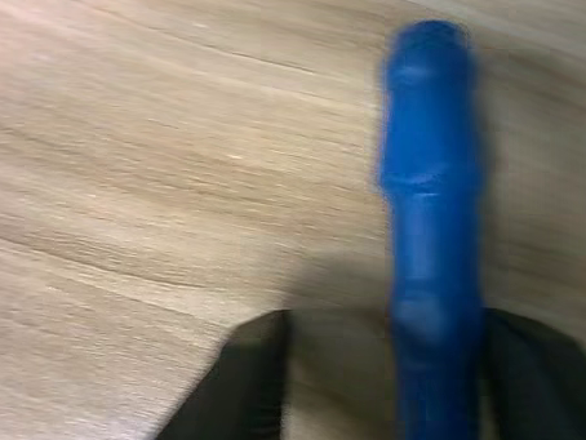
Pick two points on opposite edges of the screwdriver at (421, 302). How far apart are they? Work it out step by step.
Physical size ≈ 1.7 cm
Edge pixels: (389, 303), (480, 302)
Size in pixels = √((480 - 389)² + (303 - 302)²) = 91 px
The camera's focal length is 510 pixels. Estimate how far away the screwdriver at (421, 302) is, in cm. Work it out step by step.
Distance from the camera = focal length · physical size / size in pixels = 510 · 1.7 / 91 = 9.5 cm
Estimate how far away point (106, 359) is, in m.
0.103
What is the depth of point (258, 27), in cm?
10.7
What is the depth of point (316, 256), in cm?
10.0
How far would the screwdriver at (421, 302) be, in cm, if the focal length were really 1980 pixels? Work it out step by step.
Distance from the camera = focal length · physical size / size in pixels = 1980 · 1.7 / 91 = 37.0 cm
